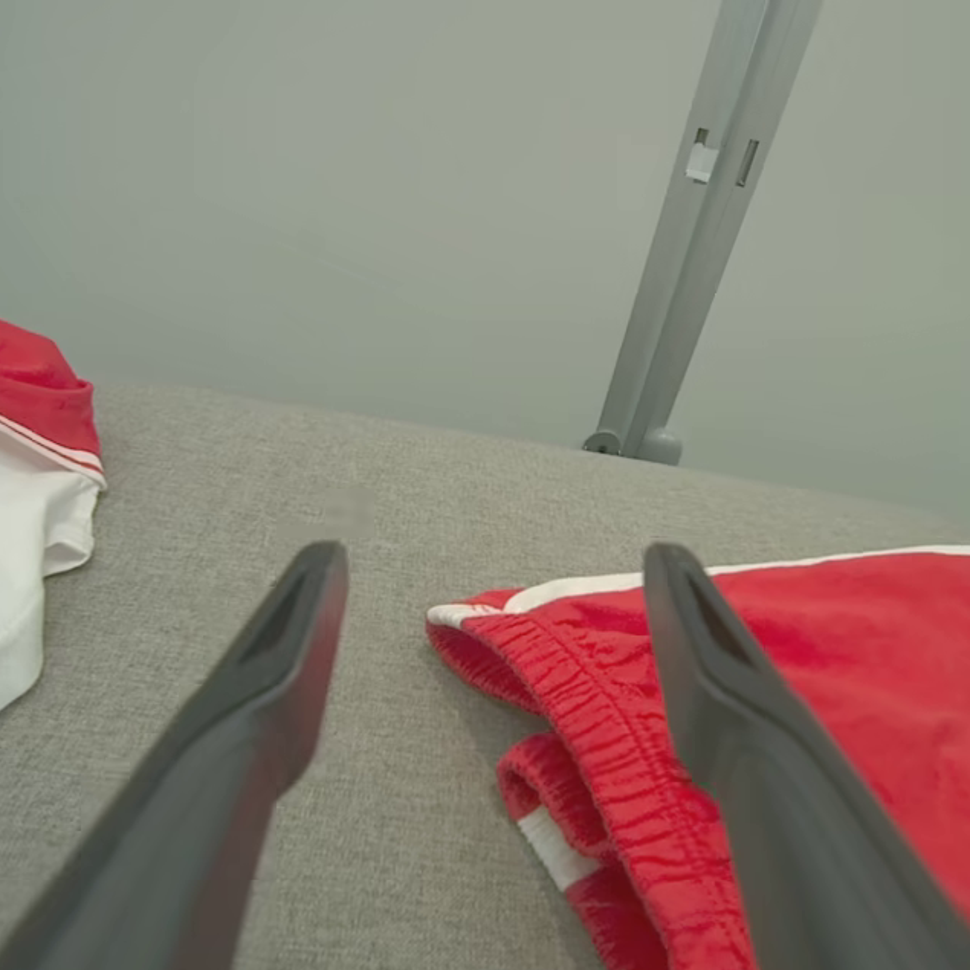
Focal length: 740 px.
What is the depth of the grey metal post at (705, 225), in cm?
63.8
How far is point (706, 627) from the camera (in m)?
0.087
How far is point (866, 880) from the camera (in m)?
0.060
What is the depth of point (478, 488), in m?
0.337
